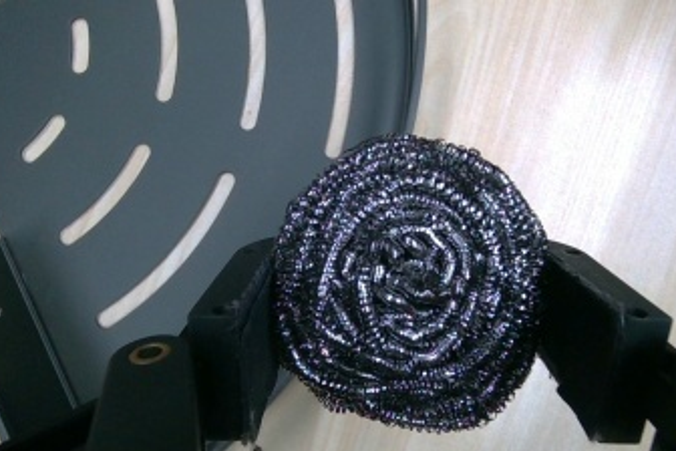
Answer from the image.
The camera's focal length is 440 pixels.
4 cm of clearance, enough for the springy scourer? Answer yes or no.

No.

